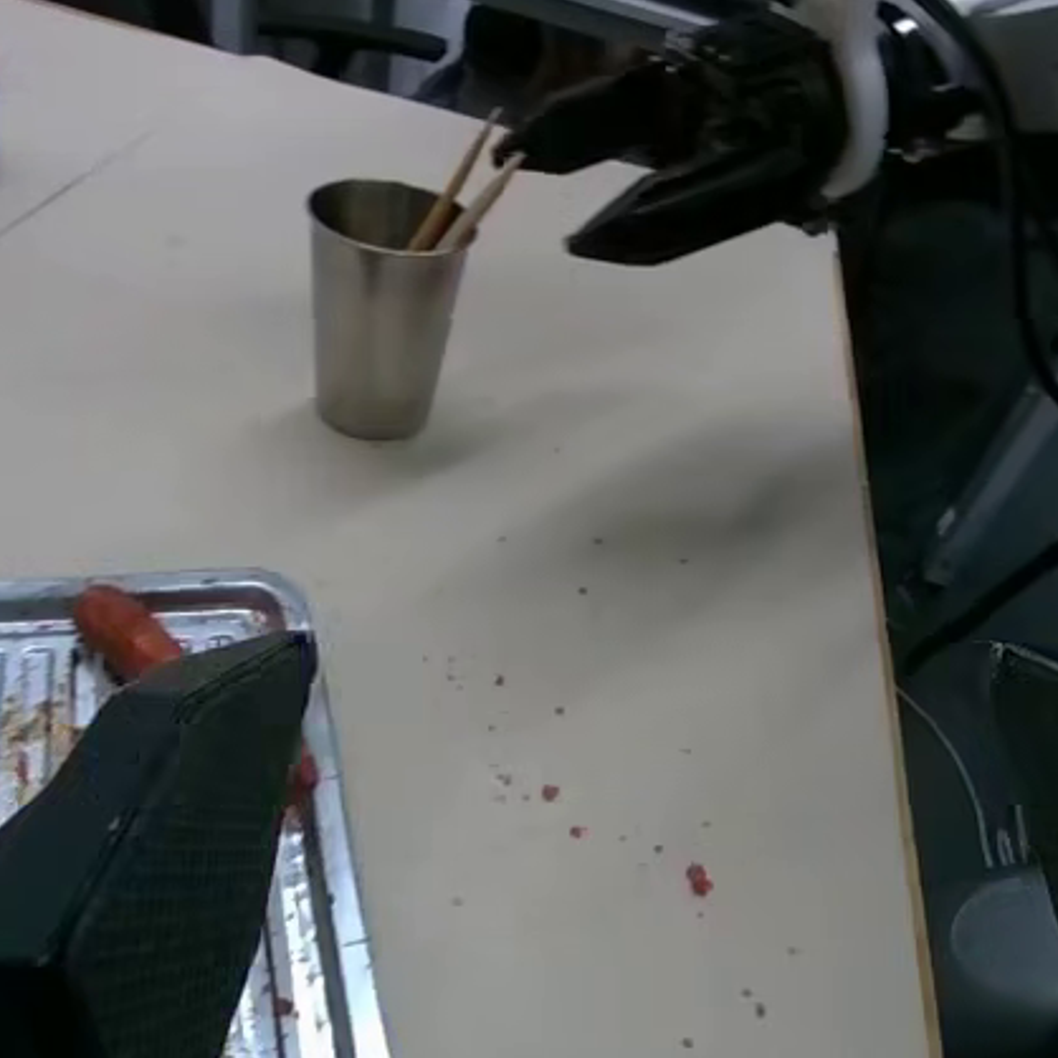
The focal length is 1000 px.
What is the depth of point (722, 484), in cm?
43.9
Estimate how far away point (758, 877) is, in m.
0.293
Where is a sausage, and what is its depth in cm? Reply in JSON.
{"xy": [115, 621], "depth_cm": 28.4}
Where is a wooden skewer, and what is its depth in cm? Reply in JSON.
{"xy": [423, 241], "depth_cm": 36.4}
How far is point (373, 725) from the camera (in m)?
0.296
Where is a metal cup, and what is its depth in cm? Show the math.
Position in the image: (385, 299)
Edge pixels: (385, 184), (394, 440)
Size in the image = √((394 − 385)² + (440 − 184)²) = 256 px
True size ≈ 9.8 cm
Distance = focal length × true size / size in the image = 1000 × 9.8 / 256 = 38.3 cm
